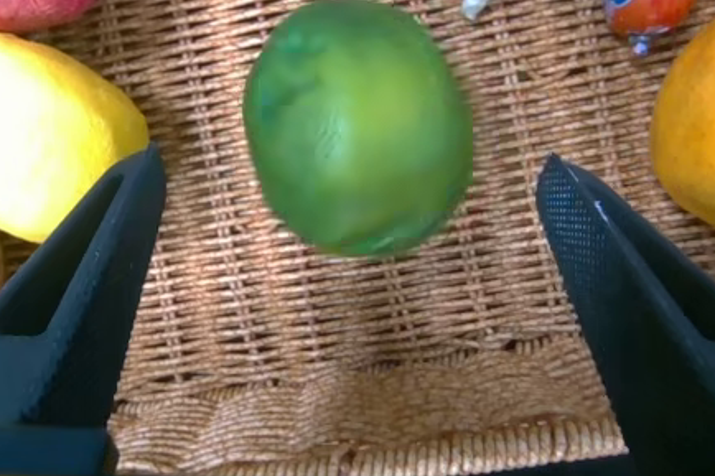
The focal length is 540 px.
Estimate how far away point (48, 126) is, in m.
0.15
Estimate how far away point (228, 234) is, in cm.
20.6
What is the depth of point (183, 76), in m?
0.20
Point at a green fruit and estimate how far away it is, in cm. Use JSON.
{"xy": [356, 109], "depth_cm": 14.4}
